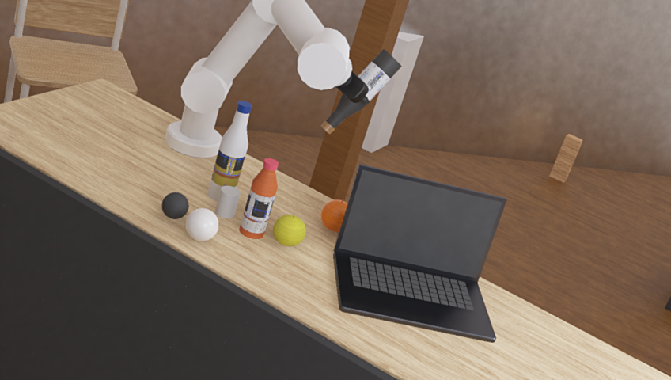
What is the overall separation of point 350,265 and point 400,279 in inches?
4.40

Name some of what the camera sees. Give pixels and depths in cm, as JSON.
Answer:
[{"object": "cylinder", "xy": [227, 202], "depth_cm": 224.4}]

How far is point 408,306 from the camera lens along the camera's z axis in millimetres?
2125

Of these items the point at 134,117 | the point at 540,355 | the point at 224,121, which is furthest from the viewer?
the point at 224,121

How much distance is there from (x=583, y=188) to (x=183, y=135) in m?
3.59

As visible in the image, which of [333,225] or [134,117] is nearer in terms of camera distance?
[333,225]

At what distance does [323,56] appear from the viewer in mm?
2178

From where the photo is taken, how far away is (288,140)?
16.714ft

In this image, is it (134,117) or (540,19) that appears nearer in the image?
(134,117)

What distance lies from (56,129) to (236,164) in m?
0.46

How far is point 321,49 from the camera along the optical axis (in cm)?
217.2

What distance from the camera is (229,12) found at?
472.9 centimetres

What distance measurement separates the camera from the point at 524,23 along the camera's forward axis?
208.70 inches

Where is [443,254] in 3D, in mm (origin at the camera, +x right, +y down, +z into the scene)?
(235, 140, 2271)

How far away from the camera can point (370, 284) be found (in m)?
2.16

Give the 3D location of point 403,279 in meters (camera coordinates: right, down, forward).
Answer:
(0.145, 0.191, 2.216)

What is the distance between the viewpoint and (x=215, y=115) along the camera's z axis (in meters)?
2.49

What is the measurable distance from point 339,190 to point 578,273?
1287 millimetres
